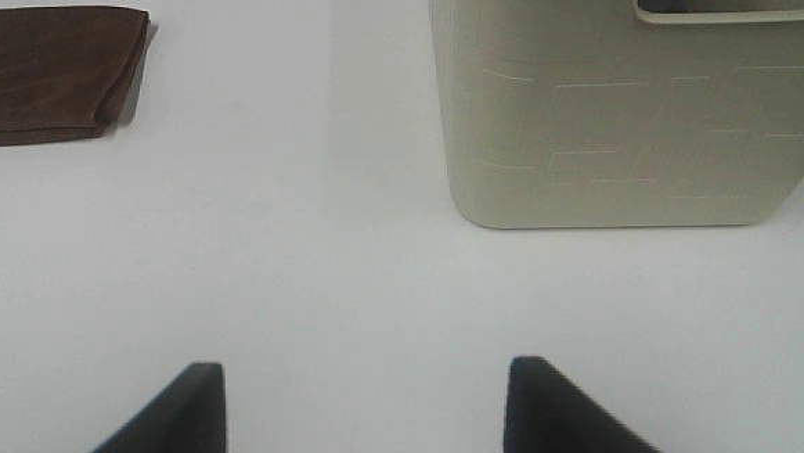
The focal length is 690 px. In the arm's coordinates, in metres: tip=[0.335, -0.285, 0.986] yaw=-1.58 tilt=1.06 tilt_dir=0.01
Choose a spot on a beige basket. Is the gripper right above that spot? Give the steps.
Beige basket: at (610, 103)
Where the gripper would land: below the picture
Gap right in the picture ≈ 0.134 m
Gap up in the picture ≈ 0.231 m
Picture right, in the arm's axes = (cos(yaw), sin(yaw)) = (cos(-1.58), sin(-1.58)) = (-0.009, -1.000)
Picture up, in the arm's axes = (-sin(yaw), cos(yaw)) = (1.000, -0.009)
Move = gap right × picture right + gap up × picture up = 0.134 × (-0.009, -1.000) + 0.231 × (1.000, -0.009) = (0.230, -0.136) m
New position = tip + move = (0.335, -0.285) + (0.230, -0.136) = (0.565, -0.421) m
Distance to move = √(0.230² + (-0.136)²) = 0.267 m
Lined up (within 0.02 m)? 0.267 ≥ 0.02, so no
